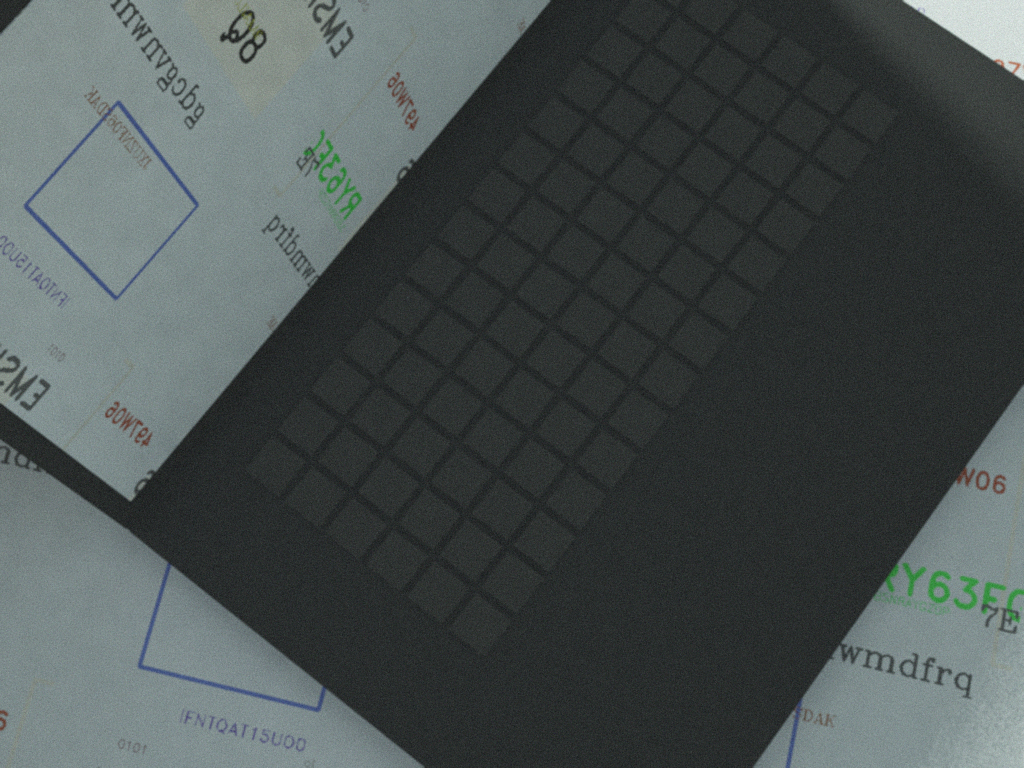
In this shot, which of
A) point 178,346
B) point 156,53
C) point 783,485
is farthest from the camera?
point 783,485

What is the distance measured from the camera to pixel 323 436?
22.34 inches

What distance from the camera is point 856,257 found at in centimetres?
58.5

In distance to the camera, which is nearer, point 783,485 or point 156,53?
point 156,53

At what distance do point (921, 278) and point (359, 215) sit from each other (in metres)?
0.213

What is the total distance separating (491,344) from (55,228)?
0.183 m

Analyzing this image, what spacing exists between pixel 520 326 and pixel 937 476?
0.534 ft

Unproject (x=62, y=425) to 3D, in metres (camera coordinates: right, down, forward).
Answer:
(-0.145, 0.013, 0.498)

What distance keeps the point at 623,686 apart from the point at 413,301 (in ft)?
0.531

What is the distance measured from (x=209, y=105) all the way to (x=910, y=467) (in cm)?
28.1

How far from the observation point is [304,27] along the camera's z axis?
19.23 inches

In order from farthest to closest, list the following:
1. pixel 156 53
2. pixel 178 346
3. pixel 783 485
1. pixel 783 485
2. pixel 178 346
3. pixel 156 53

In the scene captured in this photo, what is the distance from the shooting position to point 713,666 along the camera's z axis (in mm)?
547

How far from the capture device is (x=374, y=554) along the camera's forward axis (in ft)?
1.826

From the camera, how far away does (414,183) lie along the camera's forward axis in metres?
0.593

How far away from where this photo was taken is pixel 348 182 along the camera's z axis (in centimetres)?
55.7

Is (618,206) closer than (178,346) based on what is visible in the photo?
No

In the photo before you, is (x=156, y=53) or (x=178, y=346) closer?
(x=156, y=53)

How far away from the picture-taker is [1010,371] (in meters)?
0.574

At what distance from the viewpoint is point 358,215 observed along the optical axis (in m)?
0.574

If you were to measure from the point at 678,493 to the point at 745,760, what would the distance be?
9.7 centimetres

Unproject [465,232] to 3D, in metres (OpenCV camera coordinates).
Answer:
(-0.018, -0.058, 0.587)

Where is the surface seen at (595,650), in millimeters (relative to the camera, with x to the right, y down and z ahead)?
(30, 95, 549)
